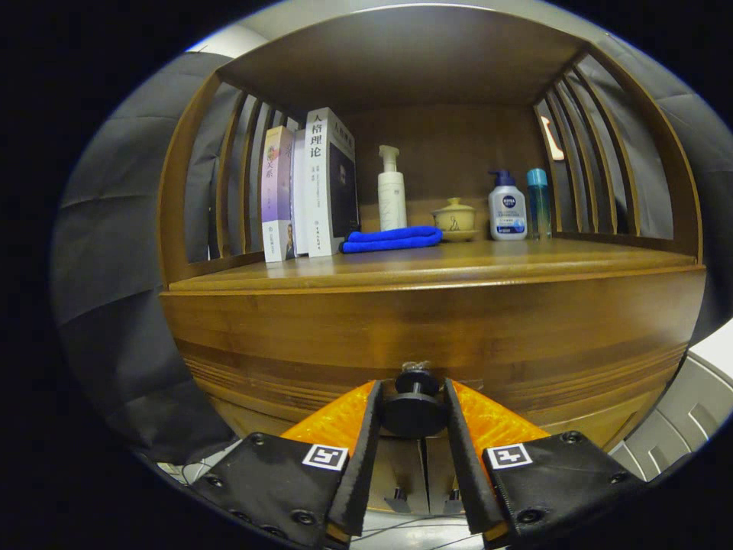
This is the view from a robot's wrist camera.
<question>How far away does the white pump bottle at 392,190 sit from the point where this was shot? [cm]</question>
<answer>37.6 cm.</answer>
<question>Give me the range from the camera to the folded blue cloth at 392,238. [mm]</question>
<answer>333 mm.</answer>
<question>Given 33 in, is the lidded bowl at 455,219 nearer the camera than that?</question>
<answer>Yep.</answer>
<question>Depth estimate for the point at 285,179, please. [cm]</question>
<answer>34.0 cm.</answer>
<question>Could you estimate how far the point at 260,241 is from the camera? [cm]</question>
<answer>38.3 cm.</answer>
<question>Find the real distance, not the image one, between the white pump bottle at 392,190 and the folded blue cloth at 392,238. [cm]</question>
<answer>10.7 cm.</answer>
